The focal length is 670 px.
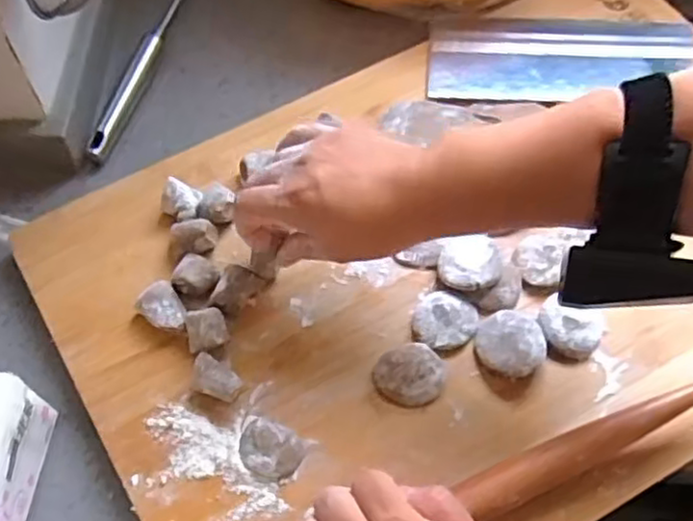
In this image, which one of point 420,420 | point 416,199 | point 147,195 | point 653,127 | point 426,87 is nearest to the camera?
point 653,127

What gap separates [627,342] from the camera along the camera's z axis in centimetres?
45.5

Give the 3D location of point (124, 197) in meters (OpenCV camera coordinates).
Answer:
(-0.168, -0.045, 0.509)

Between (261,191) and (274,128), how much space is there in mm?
157

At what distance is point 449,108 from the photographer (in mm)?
559

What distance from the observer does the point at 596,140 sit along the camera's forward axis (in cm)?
34.5

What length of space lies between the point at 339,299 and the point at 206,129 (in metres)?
0.222

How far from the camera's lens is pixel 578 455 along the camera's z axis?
394 mm

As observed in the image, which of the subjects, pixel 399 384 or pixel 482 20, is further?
pixel 482 20

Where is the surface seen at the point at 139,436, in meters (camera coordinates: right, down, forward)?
(-0.132, 0.112, 0.407)

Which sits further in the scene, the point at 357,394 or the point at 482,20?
the point at 482,20

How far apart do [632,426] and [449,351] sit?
0.119 metres

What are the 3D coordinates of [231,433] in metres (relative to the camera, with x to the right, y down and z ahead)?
(-0.073, 0.110, 0.409)

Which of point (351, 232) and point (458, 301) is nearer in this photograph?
point (351, 232)

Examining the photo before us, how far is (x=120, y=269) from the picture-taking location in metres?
0.479

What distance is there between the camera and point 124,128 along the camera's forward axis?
0.568m

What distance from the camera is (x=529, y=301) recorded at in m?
0.474

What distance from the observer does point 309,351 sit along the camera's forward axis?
0.445 metres

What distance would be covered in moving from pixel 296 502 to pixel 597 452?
0.181 metres

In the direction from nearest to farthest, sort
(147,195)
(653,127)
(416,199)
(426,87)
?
1. (653,127)
2. (416,199)
3. (147,195)
4. (426,87)

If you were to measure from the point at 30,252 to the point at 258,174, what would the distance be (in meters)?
0.190

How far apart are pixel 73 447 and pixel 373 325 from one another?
21.7 centimetres

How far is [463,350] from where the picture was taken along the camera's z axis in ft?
1.469
